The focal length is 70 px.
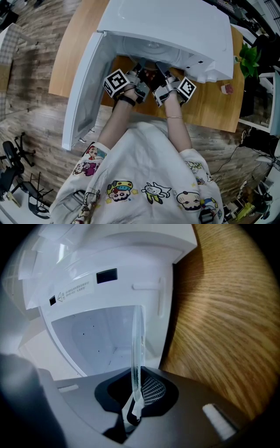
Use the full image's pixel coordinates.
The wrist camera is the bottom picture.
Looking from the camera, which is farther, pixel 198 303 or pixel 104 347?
pixel 104 347

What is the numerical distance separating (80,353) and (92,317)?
0.146 m

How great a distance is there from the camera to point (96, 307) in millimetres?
63

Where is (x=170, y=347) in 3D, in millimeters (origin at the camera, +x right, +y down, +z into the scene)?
(57, 24, 114)

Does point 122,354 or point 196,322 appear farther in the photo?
point 122,354

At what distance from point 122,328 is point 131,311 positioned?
0.339 feet

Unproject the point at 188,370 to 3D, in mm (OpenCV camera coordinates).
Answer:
(58, 43, 64)

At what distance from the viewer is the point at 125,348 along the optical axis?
16.06 inches

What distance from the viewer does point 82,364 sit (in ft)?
0.477

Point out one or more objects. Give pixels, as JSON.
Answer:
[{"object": "thin pane", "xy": [136, 351]}]

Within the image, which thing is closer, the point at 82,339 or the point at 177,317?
the point at 177,317

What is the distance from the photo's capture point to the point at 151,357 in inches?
4.21

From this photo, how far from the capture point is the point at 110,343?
36.9 centimetres

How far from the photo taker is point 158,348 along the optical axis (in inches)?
3.82

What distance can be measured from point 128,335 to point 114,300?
1.028ft

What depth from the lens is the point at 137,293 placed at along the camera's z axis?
5.9 cm

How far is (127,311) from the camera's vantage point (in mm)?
299

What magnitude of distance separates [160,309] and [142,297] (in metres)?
0.023
